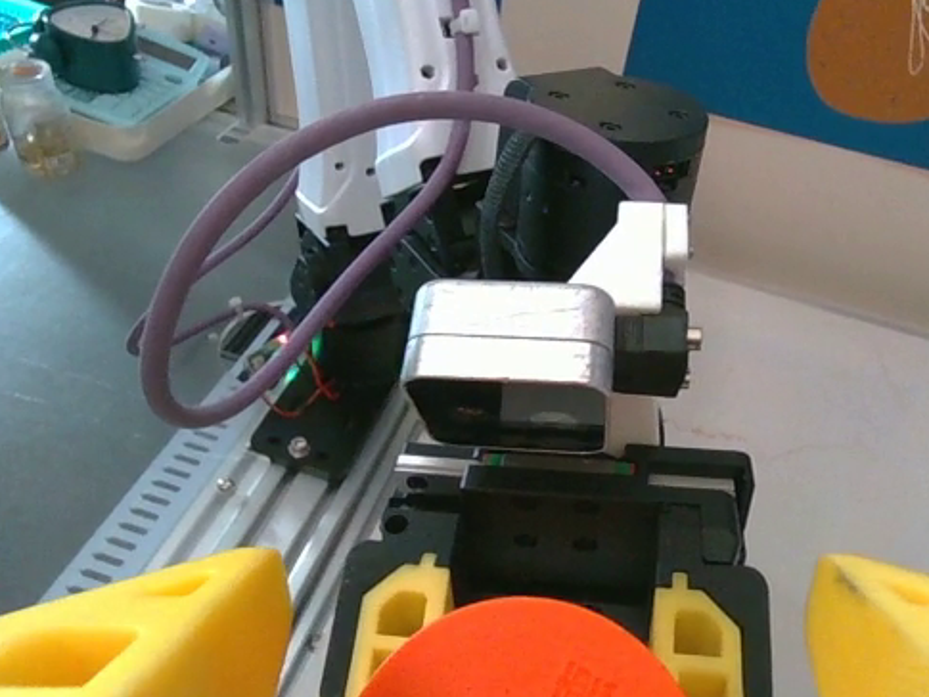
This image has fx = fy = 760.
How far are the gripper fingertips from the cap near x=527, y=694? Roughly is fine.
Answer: 2 centimetres.
